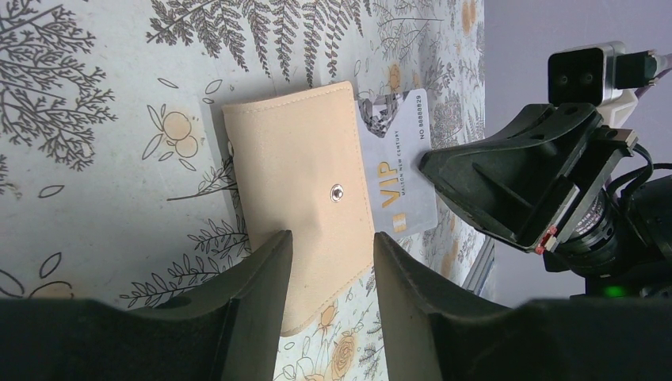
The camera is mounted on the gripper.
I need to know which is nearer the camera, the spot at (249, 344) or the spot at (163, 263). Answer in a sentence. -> The spot at (249, 344) and the spot at (163, 263) differ in depth, and the closer of them is the spot at (249, 344).
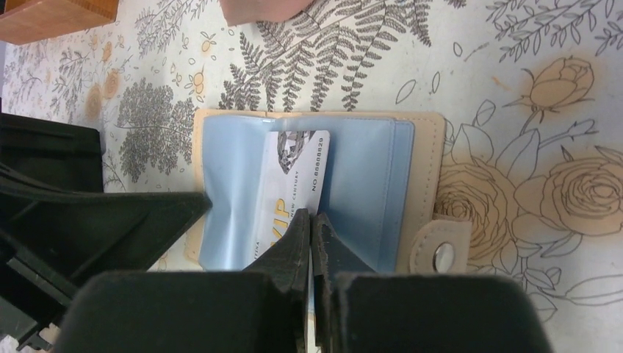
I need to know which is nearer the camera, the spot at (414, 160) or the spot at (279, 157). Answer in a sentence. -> The spot at (414, 160) and the spot at (279, 157) differ in depth, and the closer of them is the spot at (414, 160).
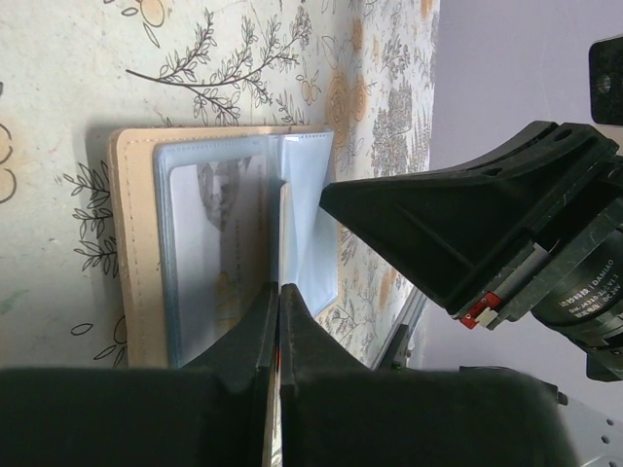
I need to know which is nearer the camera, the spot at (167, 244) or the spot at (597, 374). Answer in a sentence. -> The spot at (167, 244) and the spot at (597, 374) differ in depth, and the closer of them is the spot at (167, 244).
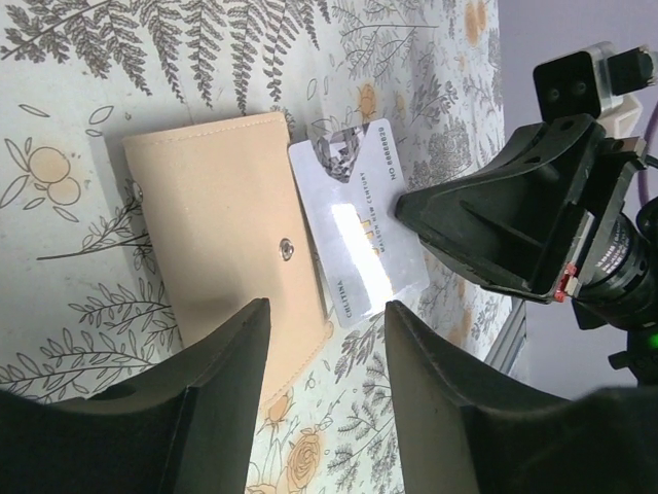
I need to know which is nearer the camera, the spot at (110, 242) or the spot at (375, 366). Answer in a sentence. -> The spot at (110, 242) and the spot at (375, 366) differ in depth, and the closer of them is the spot at (110, 242).
